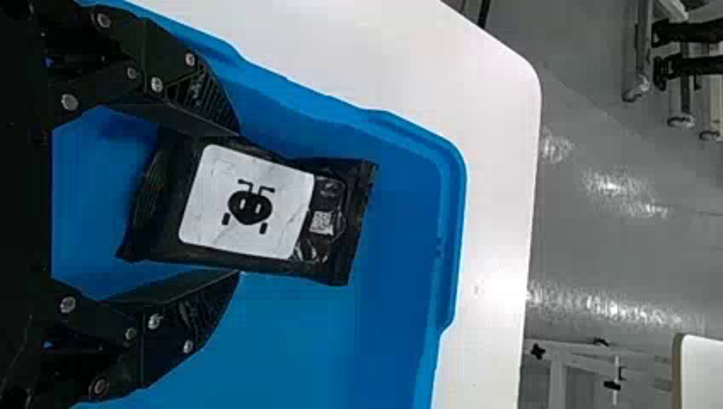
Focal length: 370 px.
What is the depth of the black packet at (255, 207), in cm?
22.2
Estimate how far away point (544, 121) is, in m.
1.832
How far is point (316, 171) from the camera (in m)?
0.240
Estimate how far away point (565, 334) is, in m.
1.762
